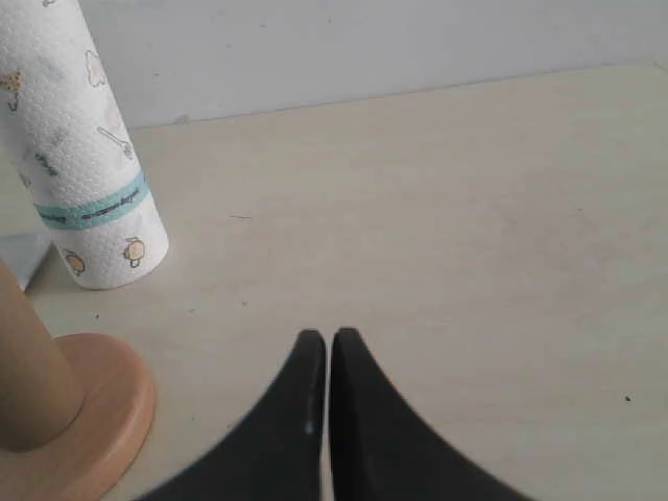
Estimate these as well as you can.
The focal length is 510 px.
- What lateral and vertical jog brings the TCP onto the line toward the white paper towel roll?
- Left 18.0 cm, then up 0.8 cm.
- how far in front of the tool tip is the white paper towel roll, along the approach
- 25.6 cm.
- Left or right of the gripper: the wooden holder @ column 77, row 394?
- Left.
